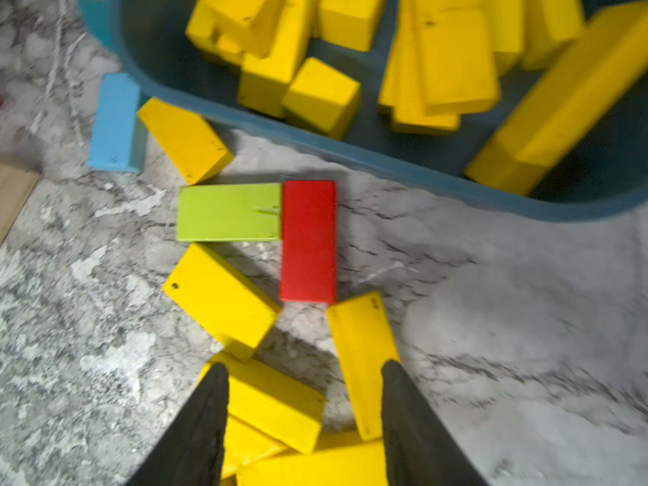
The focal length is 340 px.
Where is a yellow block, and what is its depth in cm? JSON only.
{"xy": [630, 33], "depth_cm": 13.3}
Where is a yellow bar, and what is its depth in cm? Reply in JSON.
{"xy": [215, 294], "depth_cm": 18.2}
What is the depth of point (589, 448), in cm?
15.9
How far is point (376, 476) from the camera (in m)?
0.157
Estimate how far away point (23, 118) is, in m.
0.238
